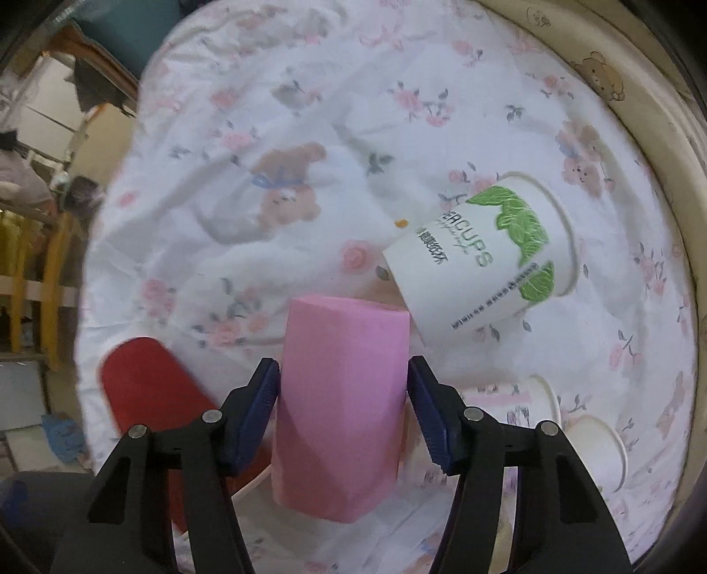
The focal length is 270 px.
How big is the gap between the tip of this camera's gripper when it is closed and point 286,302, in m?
0.059

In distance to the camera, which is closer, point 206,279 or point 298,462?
point 298,462

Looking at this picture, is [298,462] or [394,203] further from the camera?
[394,203]

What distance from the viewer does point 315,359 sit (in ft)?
0.344

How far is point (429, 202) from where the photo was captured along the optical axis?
0.518 ft

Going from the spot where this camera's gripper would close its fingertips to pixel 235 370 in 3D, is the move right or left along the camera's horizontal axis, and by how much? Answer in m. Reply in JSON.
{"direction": "left", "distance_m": 0.072}

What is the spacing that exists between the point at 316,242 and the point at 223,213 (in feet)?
0.241

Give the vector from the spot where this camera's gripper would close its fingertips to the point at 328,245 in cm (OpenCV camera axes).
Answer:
(-1.0, -6.6, 3.5)

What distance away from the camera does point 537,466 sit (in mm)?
48

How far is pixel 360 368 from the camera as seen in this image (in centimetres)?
10.3

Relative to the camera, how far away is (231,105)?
0.183m

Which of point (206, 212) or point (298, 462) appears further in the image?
point (206, 212)

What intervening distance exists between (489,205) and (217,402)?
0.201 meters

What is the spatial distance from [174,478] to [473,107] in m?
0.308

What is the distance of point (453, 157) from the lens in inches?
6.24

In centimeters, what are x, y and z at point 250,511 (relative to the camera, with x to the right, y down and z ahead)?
(-7.4, 17.5, 15.5)

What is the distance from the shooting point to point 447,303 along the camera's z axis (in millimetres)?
103

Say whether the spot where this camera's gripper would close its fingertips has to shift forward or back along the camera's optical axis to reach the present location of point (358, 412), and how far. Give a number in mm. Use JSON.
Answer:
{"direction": "back", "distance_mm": 30}

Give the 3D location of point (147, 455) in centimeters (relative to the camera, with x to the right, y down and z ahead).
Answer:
(-5.4, 4.5, 5.0)

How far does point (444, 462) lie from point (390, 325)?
0.191ft

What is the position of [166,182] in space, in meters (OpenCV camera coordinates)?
(-0.142, -0.089, 0.171)

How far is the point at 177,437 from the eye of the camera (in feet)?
0.204

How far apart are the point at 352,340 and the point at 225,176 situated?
15.2cm

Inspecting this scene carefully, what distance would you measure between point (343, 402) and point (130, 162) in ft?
0.889

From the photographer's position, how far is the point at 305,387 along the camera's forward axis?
103 mm
